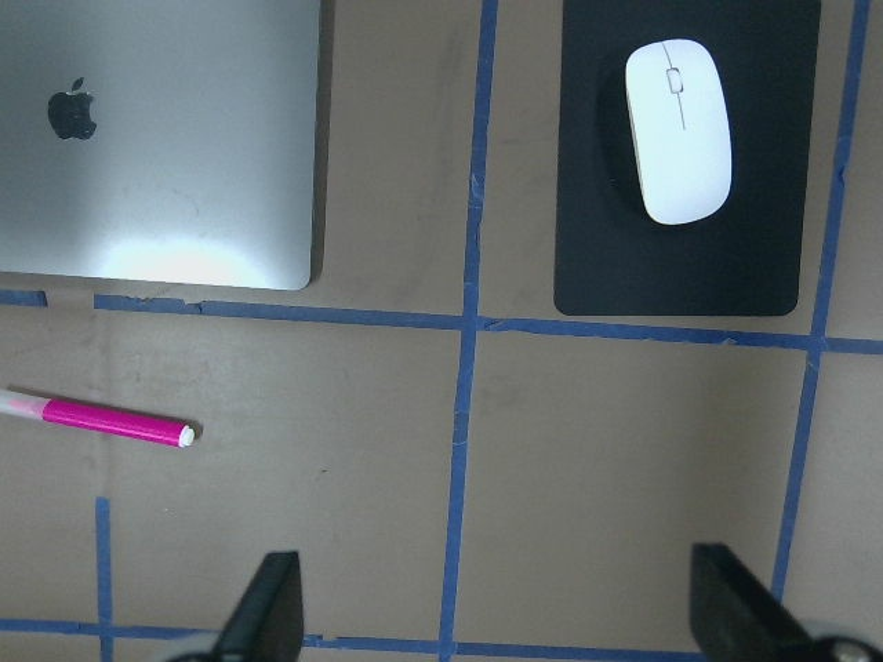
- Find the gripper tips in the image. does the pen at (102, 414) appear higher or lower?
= higher
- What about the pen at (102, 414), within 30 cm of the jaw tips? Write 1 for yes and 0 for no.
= 0
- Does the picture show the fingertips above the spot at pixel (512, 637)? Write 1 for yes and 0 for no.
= 1
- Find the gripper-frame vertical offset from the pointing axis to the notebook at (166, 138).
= 15.1 cm up
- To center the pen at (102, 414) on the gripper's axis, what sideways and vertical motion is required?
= 24.1 cm left and 2.8 cm down
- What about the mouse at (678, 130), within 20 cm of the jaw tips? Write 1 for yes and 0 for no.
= 0
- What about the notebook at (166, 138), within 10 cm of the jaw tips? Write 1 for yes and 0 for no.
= 0
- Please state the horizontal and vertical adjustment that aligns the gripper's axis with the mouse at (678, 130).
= 13.0 cm right and 15.4 cm up
